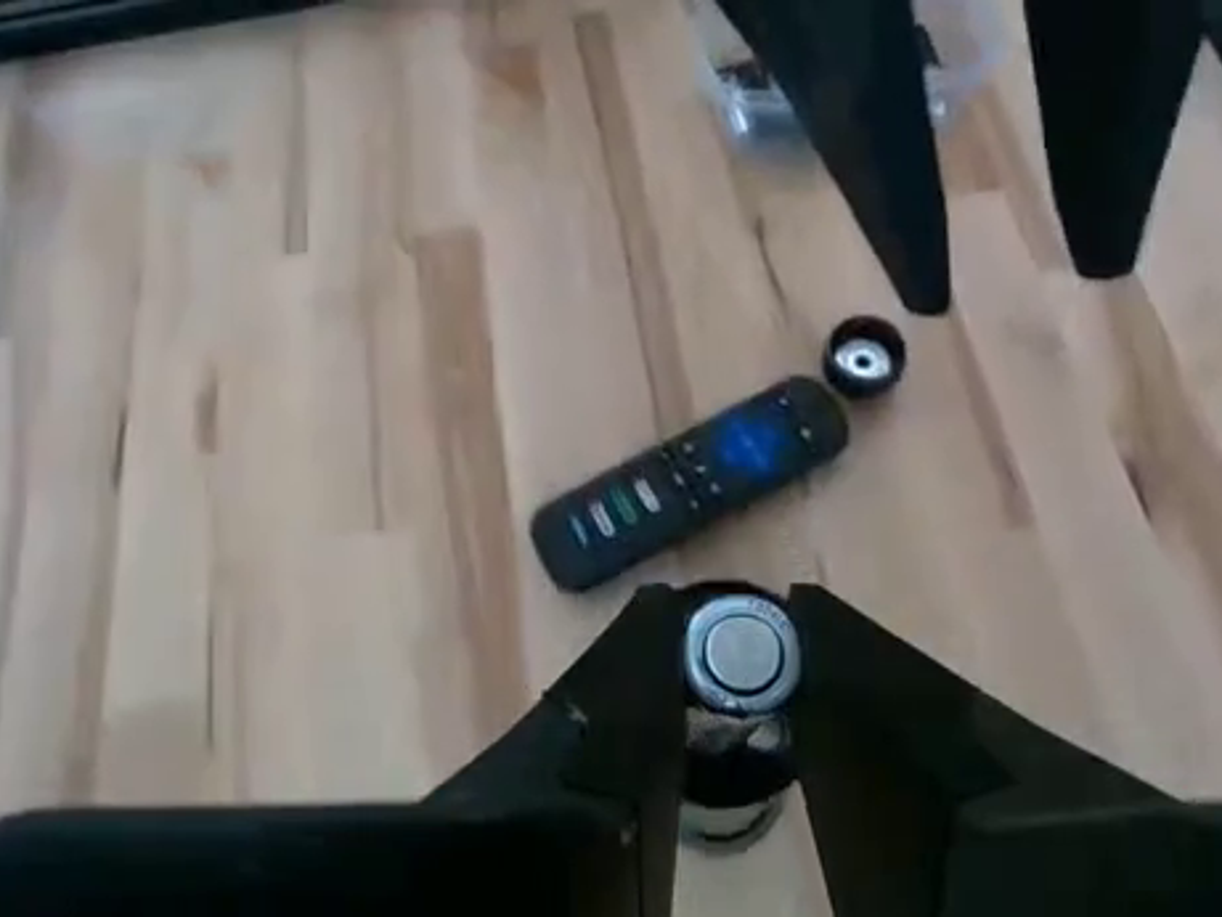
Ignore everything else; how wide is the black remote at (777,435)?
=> 3.7 centimeters
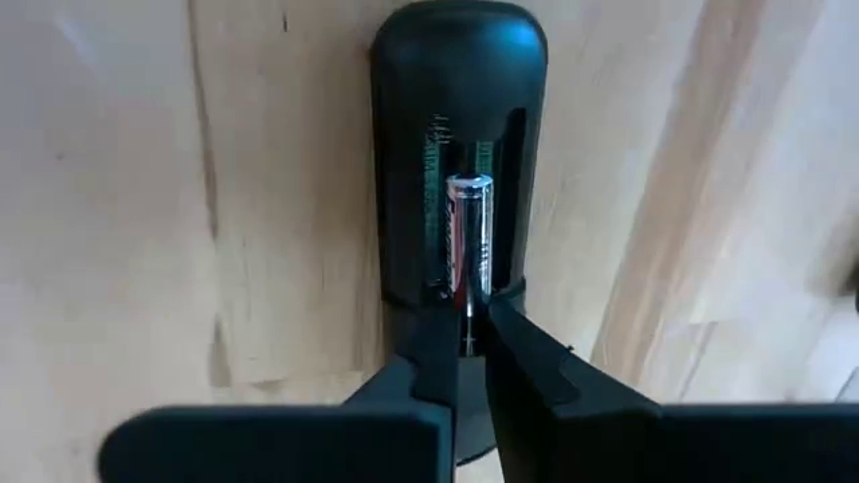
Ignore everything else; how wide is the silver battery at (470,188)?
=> 1.0 centimeters
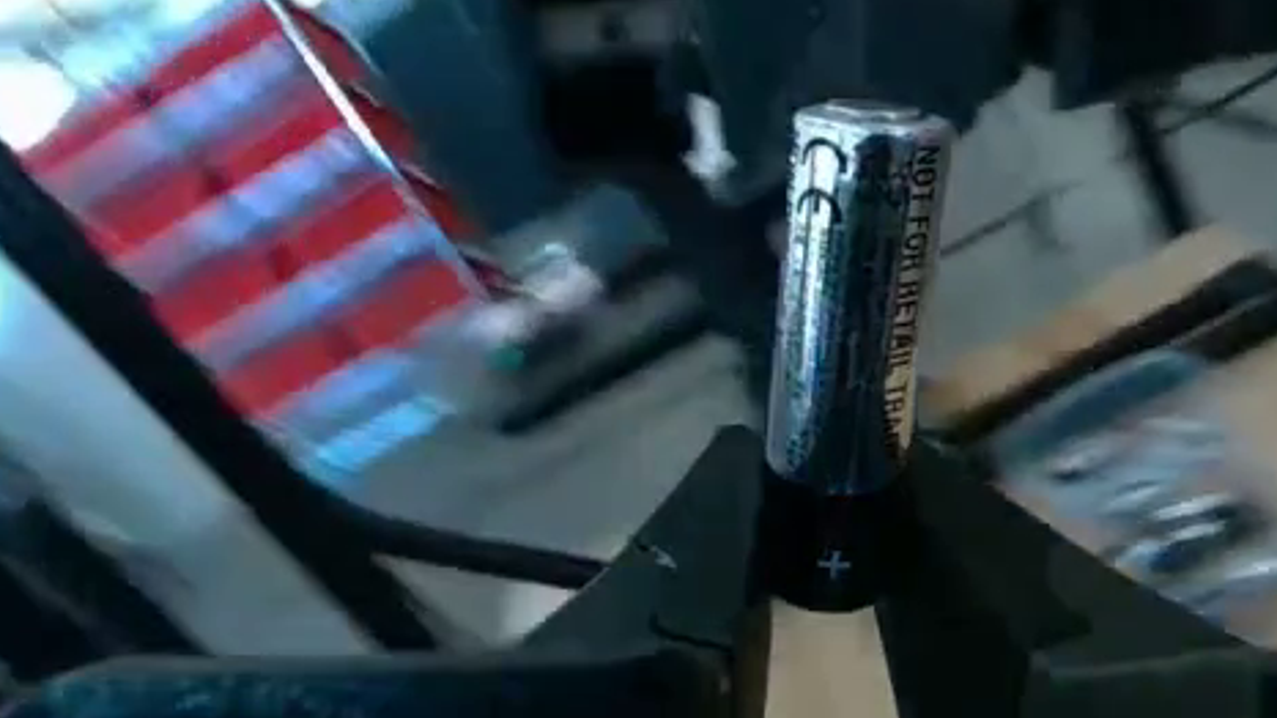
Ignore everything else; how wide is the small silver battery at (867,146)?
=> 1.3 centimeters
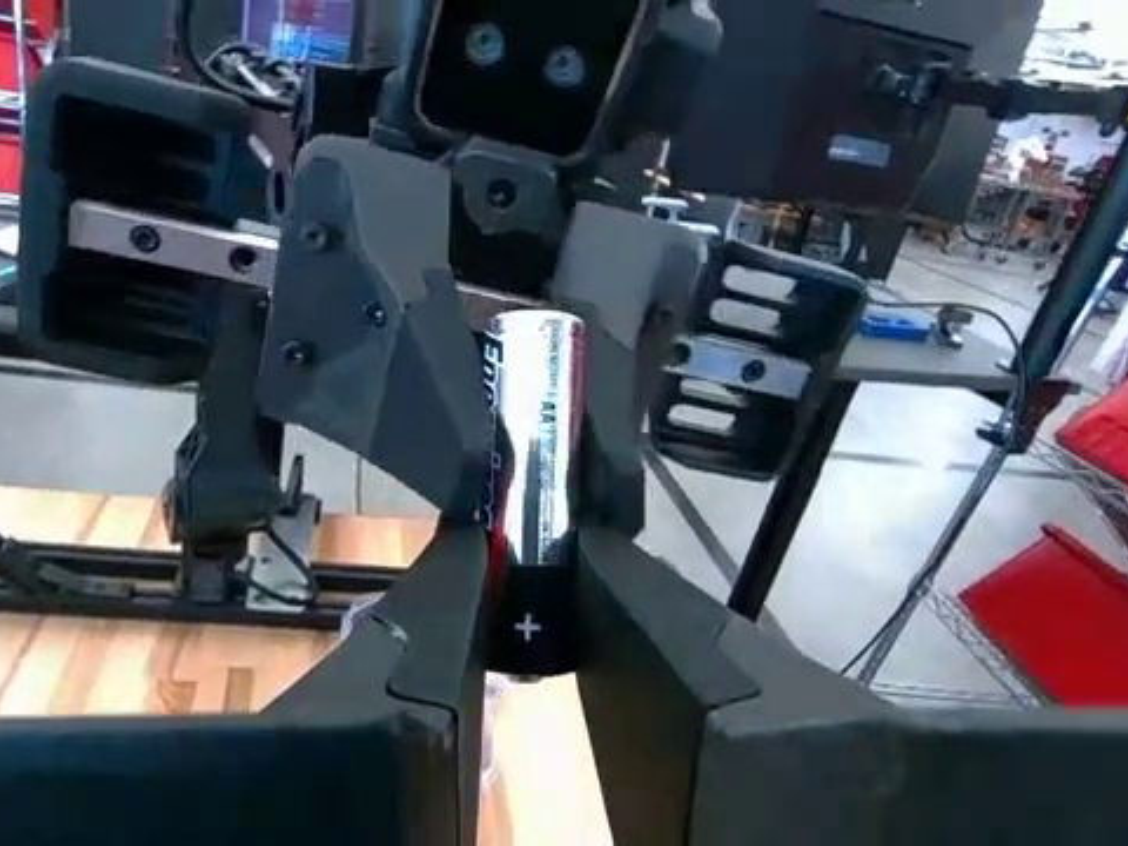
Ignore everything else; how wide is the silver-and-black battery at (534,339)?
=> 1.2 centimeters
